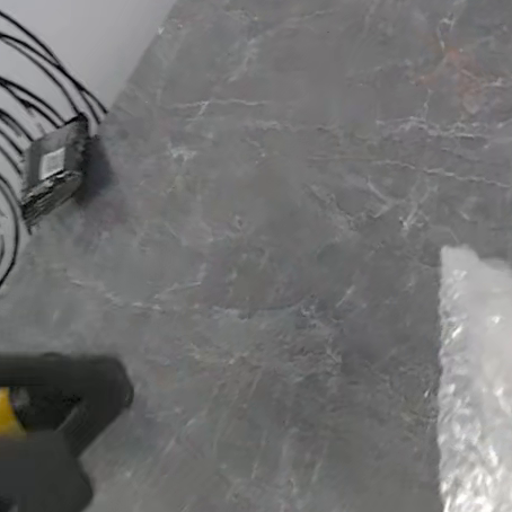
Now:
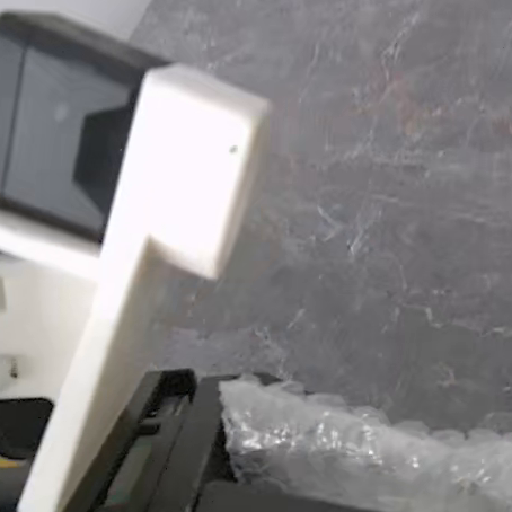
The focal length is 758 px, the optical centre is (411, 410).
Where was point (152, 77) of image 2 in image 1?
moved
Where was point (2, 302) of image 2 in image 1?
moved
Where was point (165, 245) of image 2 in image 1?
moved
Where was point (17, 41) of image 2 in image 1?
moved
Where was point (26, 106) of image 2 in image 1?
moved
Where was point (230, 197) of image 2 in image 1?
moved
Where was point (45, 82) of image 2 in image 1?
moved
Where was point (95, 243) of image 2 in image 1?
moved
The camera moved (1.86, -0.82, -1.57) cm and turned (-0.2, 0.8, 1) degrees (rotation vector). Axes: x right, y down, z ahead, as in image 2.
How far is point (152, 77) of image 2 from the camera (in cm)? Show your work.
Match in image 1: it moved, so can't triangulate
Depth ≈ 12.6 cm
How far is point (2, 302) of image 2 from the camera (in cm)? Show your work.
Match in image 1: it moved, so can't triangulate
Depth ≈ 14.3 cm
